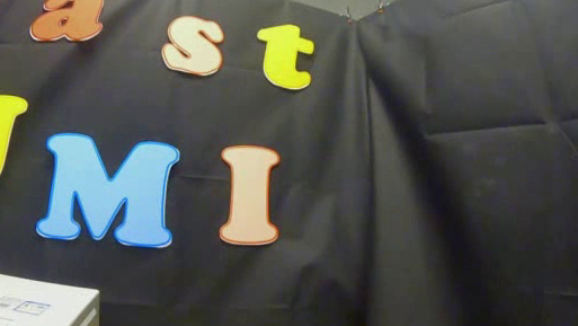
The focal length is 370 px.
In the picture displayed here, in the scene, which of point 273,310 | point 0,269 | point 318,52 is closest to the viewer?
point 0,269

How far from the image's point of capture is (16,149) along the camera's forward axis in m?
0.76

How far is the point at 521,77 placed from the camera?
626mm

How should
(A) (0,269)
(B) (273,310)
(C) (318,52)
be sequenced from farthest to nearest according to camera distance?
(C) (318,52)
(B) (273,310)
(A) (0,269)

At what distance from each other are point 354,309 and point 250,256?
1.228ft

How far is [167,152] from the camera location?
943 millimetres

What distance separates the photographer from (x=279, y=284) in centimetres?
96.6

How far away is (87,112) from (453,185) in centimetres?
95.2

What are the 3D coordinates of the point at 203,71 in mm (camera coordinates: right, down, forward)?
(-249, -317, 1039)

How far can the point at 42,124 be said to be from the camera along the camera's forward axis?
80.8cm

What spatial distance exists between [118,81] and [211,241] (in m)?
0.58

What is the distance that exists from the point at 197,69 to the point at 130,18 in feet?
0.99

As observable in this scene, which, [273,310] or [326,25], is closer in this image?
[273,310]

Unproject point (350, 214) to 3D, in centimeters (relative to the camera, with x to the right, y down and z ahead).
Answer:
(18.6, 16.9, 104.5)

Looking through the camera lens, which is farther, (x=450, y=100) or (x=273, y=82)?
(x=273, y=82)

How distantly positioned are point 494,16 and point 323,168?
0.69 m

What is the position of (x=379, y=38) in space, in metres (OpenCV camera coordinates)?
(0.308, -0.464, 1.110)

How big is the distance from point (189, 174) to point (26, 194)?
18.02 inches

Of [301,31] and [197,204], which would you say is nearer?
[197,204]

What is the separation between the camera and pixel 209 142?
99.6cm

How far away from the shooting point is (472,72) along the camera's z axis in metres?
0.74

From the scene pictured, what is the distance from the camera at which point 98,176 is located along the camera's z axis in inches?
33.52

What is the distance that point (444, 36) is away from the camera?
83.0 cm
